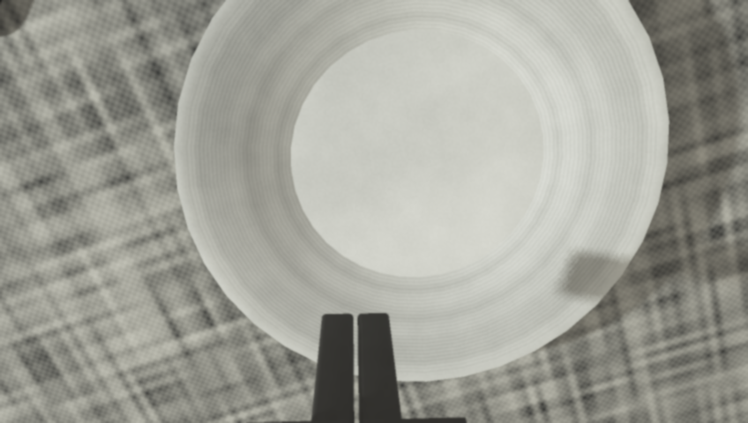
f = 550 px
How far are the fingers' ends from the plate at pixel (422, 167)? (Unit: inches) Reply in plain English. Answer: Distance is 3 inches.
Which direction along each gripper axis, and how far, to get the fingertips on point (155, 204)? (Unit: inches) Reply in plain English. Answer: Should be 3 inches to the left, 1 inch up and 3 inches forward.
How much space is there between your fingertips and point (729, 293)? (Unit: inches) Reply in plain English. Answer: Close to 6 inches.
